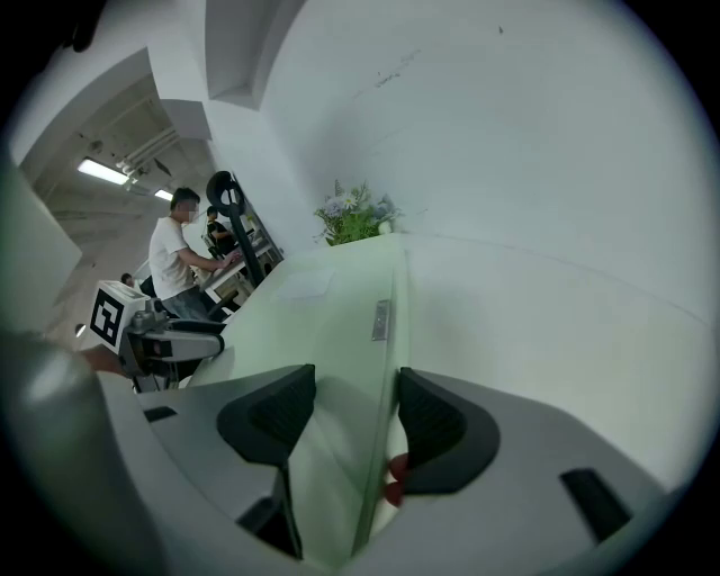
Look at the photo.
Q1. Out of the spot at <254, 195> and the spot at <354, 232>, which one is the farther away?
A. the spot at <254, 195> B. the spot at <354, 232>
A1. A

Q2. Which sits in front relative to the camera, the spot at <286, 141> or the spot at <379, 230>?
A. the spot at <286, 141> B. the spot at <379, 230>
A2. B

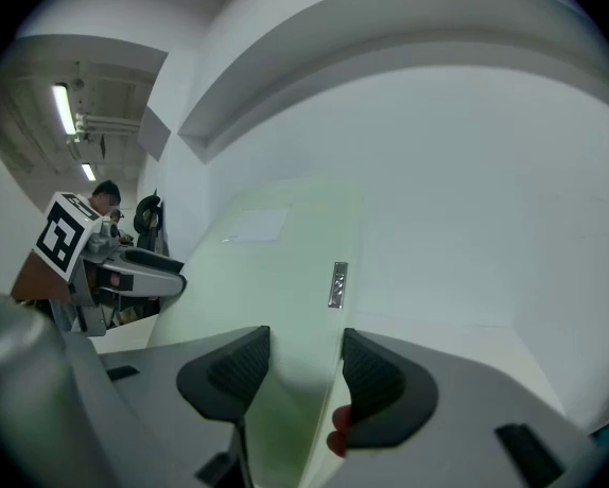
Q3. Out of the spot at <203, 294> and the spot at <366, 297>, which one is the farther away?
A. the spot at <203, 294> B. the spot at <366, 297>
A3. B

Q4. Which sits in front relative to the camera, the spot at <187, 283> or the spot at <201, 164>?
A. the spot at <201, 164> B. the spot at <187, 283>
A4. B

